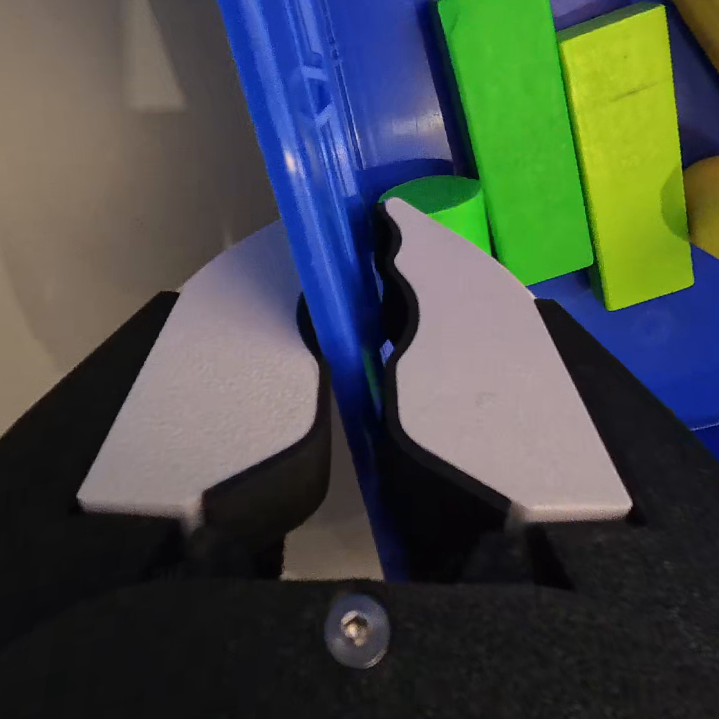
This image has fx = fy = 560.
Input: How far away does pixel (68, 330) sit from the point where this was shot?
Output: approximately 7.6 inches
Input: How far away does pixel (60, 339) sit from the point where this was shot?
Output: approximately 7.7 inches
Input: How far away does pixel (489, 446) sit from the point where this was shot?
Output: approximately 2.9 inches
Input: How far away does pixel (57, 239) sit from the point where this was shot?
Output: approximately 6.8 inches
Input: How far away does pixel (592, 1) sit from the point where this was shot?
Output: approximately 5.5 inches
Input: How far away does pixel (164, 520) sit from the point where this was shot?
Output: approximately 2.7 inches
